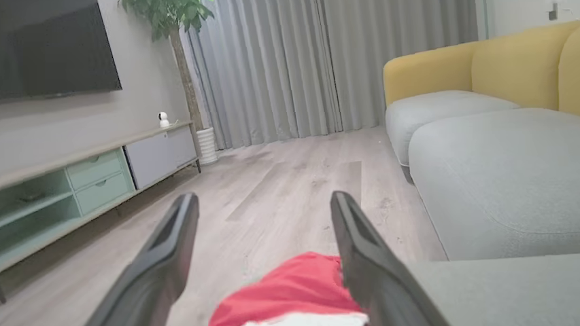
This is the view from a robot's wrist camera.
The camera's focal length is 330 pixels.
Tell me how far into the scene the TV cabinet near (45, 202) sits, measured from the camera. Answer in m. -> 1.581 m.
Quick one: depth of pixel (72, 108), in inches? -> 85.2 in.
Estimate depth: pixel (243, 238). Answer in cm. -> 155.9 cm.
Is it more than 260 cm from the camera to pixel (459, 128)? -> No.
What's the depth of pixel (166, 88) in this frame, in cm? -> 331.4 cm.
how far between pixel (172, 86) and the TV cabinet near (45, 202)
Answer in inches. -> 83.5 in.
